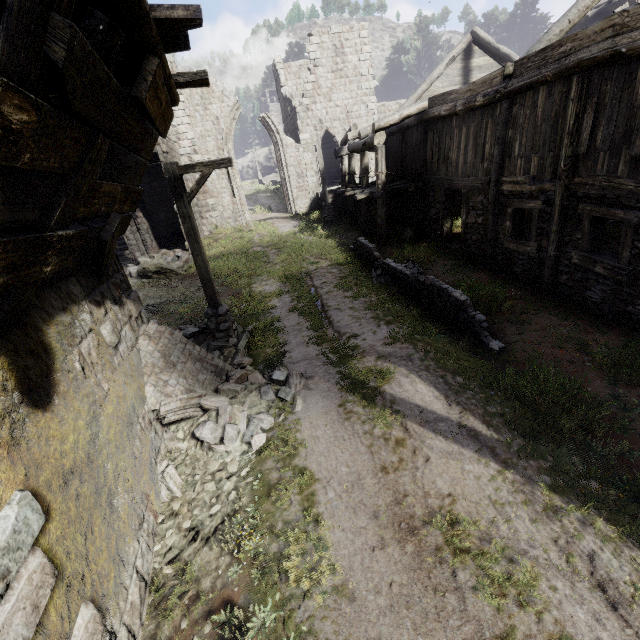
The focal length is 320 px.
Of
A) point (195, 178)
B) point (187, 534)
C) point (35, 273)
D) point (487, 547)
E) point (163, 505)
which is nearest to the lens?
point (35, 273)

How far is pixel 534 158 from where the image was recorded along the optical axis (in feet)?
28.6

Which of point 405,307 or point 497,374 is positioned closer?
point 497,374

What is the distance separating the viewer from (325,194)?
2019 cm

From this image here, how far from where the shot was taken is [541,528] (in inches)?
152

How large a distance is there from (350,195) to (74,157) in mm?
17189

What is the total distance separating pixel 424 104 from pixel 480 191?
503cm

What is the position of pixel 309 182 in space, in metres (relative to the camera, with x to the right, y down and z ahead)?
(-0.79, -10.40, 24.20)

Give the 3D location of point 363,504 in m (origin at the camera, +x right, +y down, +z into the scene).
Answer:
(0.60, 2.55, 4.43)

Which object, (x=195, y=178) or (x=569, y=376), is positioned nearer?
(x=569, y=376)

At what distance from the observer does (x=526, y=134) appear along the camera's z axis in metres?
8.78

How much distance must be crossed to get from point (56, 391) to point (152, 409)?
2520mm

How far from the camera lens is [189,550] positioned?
4.40 meters

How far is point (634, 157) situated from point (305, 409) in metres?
8.27

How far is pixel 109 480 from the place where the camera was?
3854 millimetres

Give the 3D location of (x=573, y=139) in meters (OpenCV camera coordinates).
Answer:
(5.93, -4.22, 7.48)

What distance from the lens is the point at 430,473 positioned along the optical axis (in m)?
4.69

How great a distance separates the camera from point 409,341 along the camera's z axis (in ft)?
25.3

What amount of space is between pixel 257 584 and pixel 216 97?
25501mm

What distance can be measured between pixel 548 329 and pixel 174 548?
28.1 ft

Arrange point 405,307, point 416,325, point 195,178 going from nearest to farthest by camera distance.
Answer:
point 416,325 < point 405,307 < point 195,178

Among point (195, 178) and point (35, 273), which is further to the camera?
point (195, 178)

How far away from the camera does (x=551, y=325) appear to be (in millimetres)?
7664
